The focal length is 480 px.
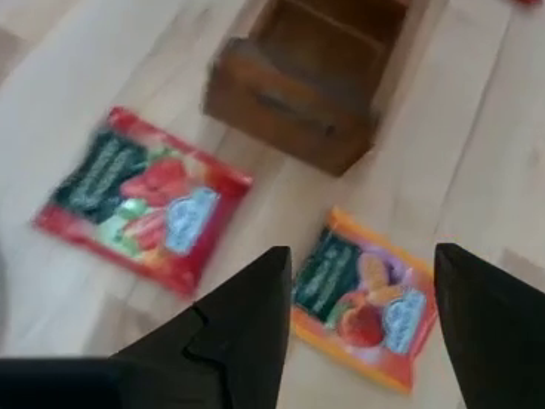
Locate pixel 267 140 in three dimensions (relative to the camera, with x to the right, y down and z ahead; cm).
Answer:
(-0.2, -3.3, 24.4)

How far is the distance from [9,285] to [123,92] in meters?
0.100

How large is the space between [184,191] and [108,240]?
0.128ft

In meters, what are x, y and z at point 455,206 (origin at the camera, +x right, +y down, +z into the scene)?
(0.103, 0.001, 0.261)

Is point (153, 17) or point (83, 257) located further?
point (153, 17)

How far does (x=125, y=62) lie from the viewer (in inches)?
9.64

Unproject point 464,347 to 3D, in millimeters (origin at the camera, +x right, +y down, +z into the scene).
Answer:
(36, 27, 87)

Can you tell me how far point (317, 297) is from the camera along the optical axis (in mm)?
231

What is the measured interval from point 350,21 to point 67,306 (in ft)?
0.643

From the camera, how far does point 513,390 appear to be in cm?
7.0

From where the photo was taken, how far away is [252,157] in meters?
0.245

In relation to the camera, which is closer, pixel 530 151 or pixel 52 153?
pixel 52 153

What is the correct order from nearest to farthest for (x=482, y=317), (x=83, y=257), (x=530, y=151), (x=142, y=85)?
(x=482, y=317) < (x=83, y=257) < (x=142, y=85) < (x=530, y=151)

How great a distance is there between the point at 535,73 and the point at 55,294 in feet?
1.003

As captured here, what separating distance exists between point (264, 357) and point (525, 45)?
0.311m

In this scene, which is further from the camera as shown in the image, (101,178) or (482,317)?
(101,178)

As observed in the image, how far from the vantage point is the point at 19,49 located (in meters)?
0.236

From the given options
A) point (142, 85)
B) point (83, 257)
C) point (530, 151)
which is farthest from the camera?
point (530, 151)

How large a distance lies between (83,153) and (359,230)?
0.449 ft

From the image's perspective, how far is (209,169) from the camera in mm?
236

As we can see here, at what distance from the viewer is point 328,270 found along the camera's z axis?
236 mm

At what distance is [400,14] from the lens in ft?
0.772

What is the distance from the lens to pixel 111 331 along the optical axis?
8.39 inches
